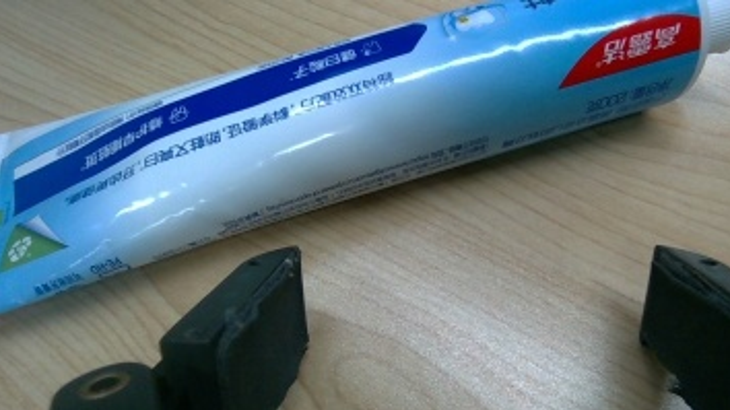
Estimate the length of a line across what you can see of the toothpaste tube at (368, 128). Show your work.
True size ≈ 3.5 cm
Opposite edges: (342, 44), (386, 184)
Size in the image = √((386 - 342)² + (184 - 44)²) = 147 px
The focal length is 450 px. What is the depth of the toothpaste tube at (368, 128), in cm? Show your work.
Depth = focal length · true size / size in the image = 450 · 3.5 / 147 = 10.7 cm
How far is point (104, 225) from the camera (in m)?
0.099
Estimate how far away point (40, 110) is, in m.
0.142
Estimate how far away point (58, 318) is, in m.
0.108
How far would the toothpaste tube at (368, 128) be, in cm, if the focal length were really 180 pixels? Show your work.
Depth = focal length · true size / size in the image = 180 · 3.5 / 147 = 4.3 cm
